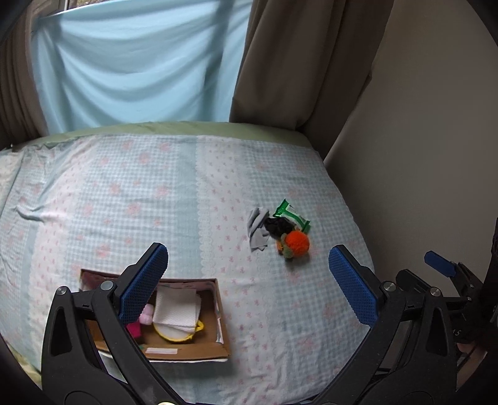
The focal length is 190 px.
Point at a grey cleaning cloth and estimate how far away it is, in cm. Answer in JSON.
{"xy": [258, 235], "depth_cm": 53.1}
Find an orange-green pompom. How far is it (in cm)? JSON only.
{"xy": [296, 241], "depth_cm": 48.2}
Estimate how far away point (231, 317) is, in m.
0.383
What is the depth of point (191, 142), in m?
0.698
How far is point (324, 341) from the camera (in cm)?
36.0
